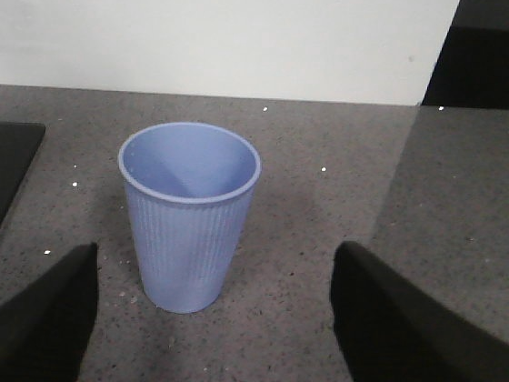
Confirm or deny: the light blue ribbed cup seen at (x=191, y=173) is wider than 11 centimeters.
No.

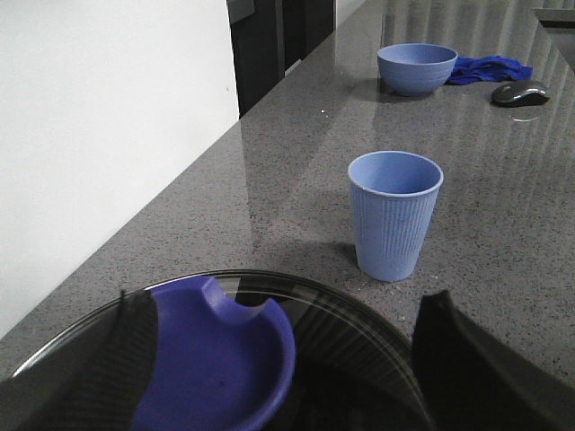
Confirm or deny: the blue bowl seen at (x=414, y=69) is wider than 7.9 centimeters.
Yes.

